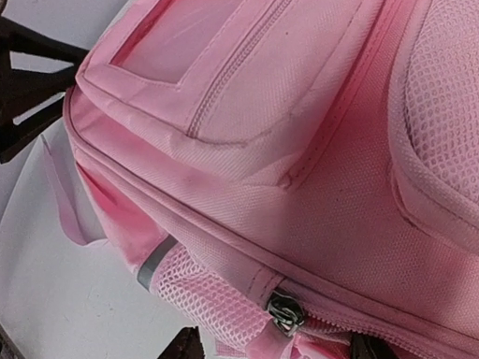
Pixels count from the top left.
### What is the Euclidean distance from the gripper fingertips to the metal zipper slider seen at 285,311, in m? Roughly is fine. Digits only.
0.02

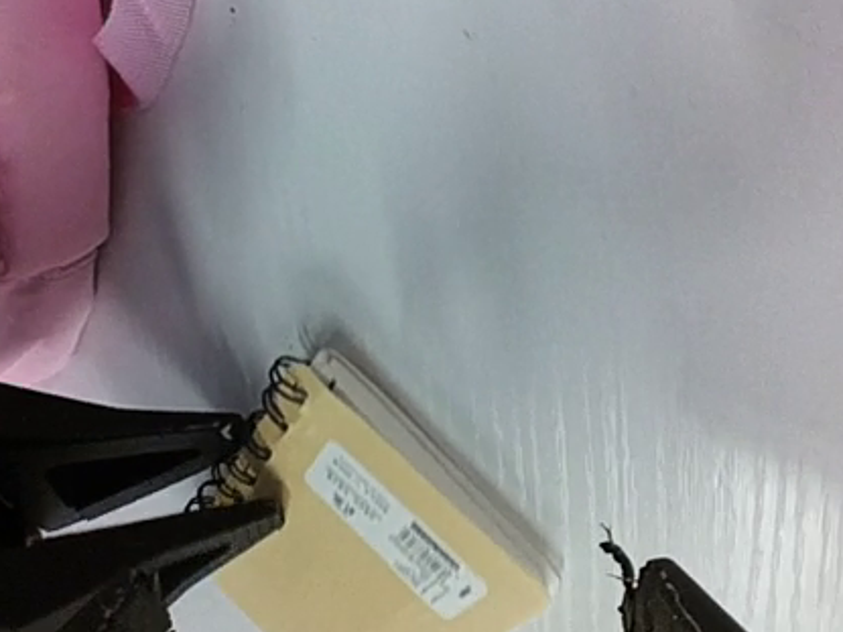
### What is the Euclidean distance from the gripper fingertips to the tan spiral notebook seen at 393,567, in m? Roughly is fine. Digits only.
0.07

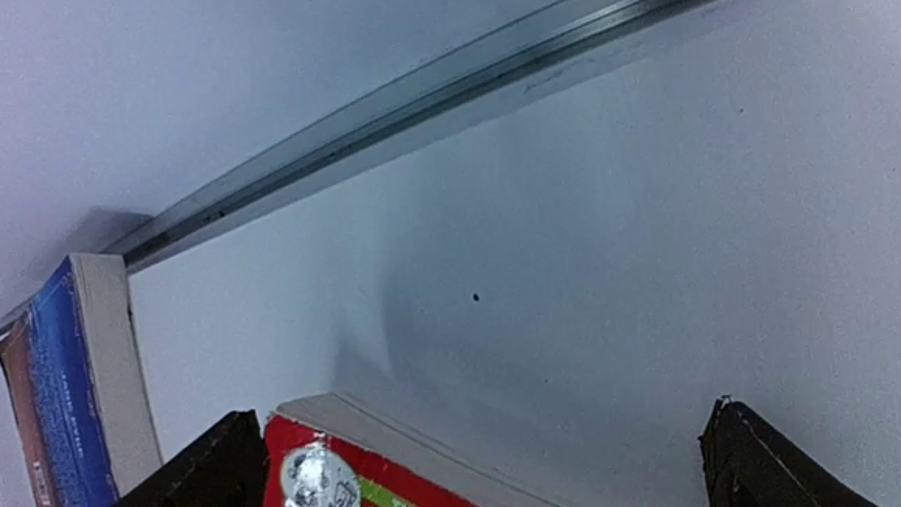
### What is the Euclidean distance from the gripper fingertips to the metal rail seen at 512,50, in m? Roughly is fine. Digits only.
0.11

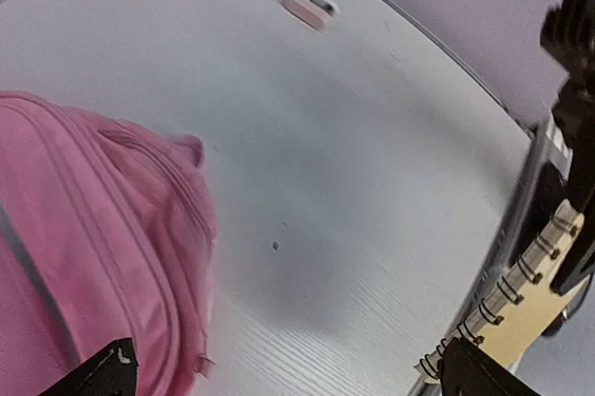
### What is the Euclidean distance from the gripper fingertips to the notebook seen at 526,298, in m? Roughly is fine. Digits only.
0.11

